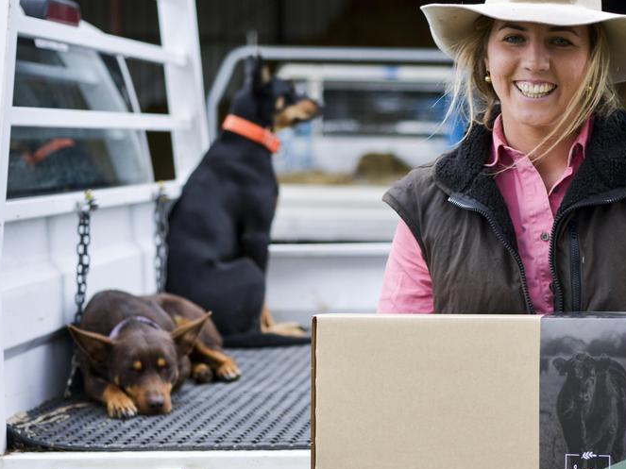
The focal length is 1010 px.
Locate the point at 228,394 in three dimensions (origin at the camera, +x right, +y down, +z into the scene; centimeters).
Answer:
(-25, 49, 313)

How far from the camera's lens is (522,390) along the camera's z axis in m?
1.53

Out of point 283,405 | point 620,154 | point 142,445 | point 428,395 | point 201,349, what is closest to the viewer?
point 428,395

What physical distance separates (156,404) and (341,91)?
478 cm

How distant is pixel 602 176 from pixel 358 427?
66cm

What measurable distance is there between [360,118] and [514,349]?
604 centimetres

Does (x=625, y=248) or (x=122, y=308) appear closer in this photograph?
(x=625, y=248)

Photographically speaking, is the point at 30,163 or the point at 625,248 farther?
the point at 30,163

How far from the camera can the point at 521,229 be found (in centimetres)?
192

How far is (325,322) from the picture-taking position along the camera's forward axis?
157cm

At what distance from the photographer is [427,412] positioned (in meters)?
1.56

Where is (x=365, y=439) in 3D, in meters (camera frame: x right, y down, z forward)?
(0.08, 0.32, 1.58)

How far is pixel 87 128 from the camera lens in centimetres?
340

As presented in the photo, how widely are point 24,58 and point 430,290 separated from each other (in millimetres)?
1625

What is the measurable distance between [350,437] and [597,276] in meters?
0.56

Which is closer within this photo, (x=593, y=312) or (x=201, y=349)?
(x=593, y=312)

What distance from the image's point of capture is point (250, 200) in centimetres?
434

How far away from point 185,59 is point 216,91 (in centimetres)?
188

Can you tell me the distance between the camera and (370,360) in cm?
157

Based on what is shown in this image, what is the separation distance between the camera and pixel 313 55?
636cm

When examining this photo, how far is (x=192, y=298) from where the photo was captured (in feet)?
13.2

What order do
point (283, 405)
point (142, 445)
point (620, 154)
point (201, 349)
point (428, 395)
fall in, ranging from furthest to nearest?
point (201, 349) → point (283, 405) → point (142, 445) → point (620, 154) → point (428, 395)

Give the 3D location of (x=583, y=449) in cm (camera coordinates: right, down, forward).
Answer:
(41, 33, 151)
